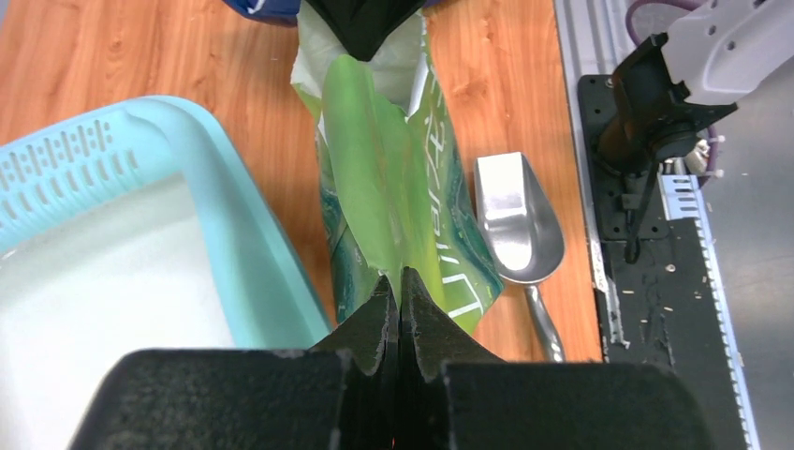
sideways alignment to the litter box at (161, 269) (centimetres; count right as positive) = -25.2
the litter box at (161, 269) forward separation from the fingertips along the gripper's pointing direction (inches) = 5.9
